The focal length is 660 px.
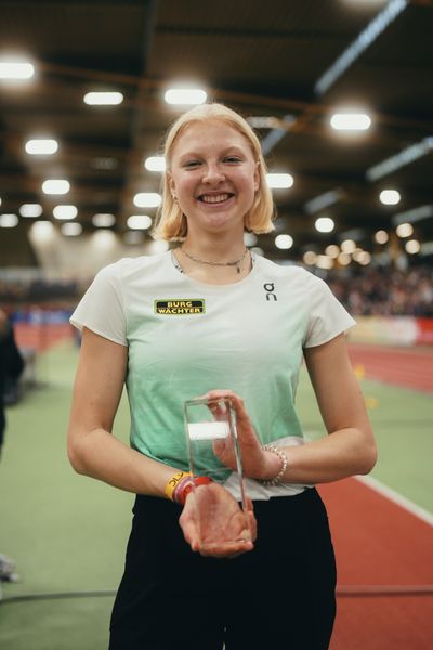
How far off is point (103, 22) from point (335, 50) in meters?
4.04

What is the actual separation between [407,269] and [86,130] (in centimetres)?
2680

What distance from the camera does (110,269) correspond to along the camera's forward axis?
152 cm

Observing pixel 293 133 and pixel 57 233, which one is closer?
pixel 293 133

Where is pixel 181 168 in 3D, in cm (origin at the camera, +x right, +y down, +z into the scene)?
(-8, -37, 156)

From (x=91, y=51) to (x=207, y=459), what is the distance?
11.8m

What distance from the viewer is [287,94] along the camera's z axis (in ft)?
45.5

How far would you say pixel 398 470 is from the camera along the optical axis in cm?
646

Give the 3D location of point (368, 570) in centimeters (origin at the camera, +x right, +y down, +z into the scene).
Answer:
(95, 154, 414)

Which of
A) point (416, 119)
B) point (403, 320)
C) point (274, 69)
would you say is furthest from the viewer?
point (403, 320)

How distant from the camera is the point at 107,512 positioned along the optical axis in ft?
17.3

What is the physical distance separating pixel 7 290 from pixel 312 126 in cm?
1850

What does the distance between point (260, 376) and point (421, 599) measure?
2921 millimetres

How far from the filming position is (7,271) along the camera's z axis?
37469 mm

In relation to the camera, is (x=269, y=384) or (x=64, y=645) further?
(x=64, y=645)

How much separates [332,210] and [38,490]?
1114 inches

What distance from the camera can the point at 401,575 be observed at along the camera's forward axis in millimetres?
4062

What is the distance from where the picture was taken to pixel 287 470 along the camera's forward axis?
142cm

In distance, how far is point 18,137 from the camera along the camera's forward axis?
57.2 ft

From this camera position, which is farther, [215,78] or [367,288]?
[367,288]

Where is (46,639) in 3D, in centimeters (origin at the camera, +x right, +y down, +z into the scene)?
(-88, 162, 341)

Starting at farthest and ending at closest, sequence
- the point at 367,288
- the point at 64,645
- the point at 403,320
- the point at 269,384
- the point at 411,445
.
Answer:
1. the point at 367,288
2. the point at 403,320
3. the point at 411,445
4. the point at 64,645
5. the point at 269,384

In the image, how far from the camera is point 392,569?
13.7ft
